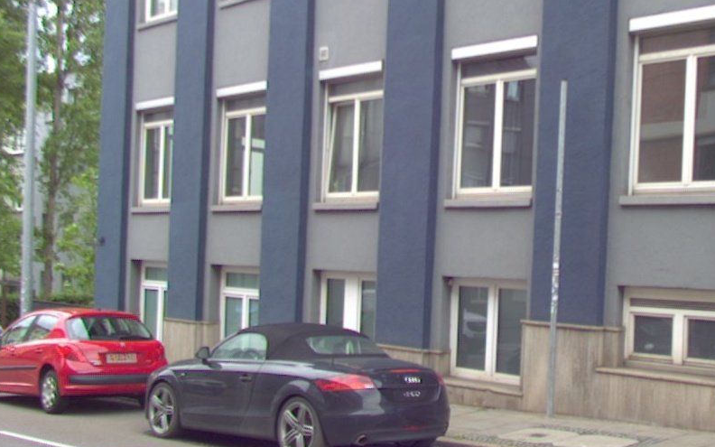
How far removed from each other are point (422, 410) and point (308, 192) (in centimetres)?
721

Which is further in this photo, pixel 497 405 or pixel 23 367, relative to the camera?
pixel 23 367

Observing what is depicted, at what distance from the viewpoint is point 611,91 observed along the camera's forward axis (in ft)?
36.6

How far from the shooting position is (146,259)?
19195 millimetres

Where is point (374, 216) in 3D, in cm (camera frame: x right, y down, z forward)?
(29, -10, 1428)

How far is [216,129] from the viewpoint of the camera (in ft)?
58.1

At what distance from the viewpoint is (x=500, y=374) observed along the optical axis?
1258 cm

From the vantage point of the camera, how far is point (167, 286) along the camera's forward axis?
18.4 metres

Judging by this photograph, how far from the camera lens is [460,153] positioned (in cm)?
1330

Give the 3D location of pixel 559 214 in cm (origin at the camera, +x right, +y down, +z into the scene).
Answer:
(262, -12, 1147)

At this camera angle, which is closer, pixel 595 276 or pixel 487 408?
pixel 595 276

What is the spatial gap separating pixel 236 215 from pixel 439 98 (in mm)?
5262

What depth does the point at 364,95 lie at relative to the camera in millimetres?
14855

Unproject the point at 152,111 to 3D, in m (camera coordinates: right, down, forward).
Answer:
(-4.23, -2.26, 19.60)

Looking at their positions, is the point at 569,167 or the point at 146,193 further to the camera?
the point at 146,193

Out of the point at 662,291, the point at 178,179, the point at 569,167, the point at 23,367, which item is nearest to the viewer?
the point at 662,291

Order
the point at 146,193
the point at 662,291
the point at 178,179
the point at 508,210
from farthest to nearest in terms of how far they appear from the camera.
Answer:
the point at 146,193
the point at 178,179
the point at 508,210
the point at 662,291

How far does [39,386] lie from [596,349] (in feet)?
25.7

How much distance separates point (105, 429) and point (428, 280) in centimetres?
482

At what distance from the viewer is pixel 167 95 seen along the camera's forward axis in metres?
18.9

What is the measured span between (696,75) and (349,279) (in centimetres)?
628

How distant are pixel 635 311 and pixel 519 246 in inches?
74.4

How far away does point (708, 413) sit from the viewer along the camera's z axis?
9.78 meters
